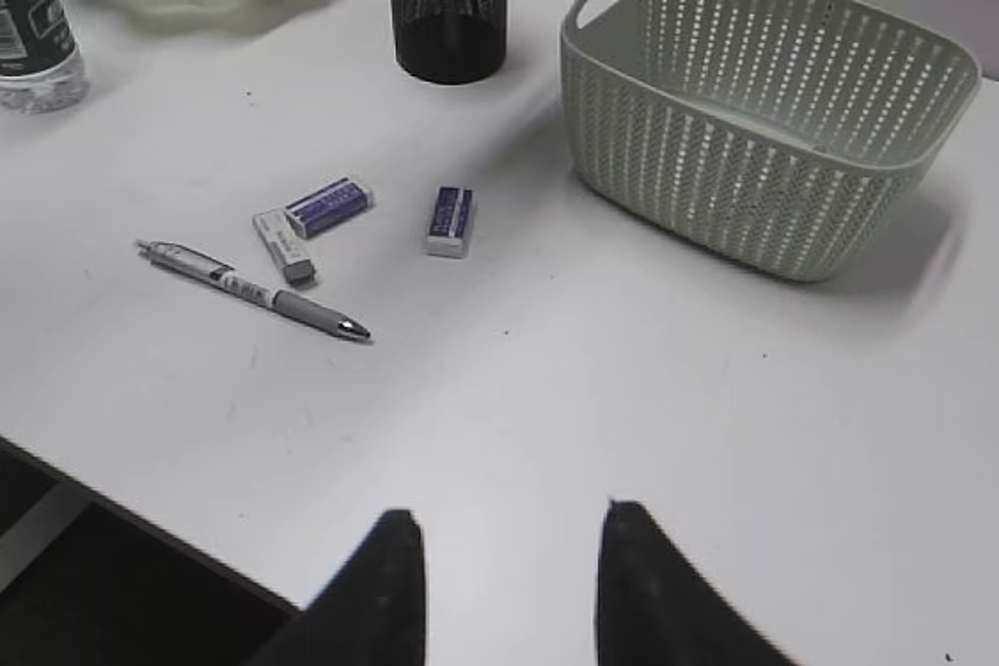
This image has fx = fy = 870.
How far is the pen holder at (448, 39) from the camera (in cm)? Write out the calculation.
True size ≈ 7.1 cm
Edge pixels: (396, 42), (504, 42)
Apparent size = 504 - 396 = 108 px
Depth = focal length × true size / apparent size = 870 × 7.1 / 108 = 57.2 cm
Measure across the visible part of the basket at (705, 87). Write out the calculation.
True size ≈ 19.6 cm
Edge pixels: (563, 36), (920, 179)
Apparent size = √((920 - 563)² + (179 - 36)²) = 385 px
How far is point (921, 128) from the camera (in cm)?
48.4
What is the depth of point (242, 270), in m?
0.47
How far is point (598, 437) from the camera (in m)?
0.41
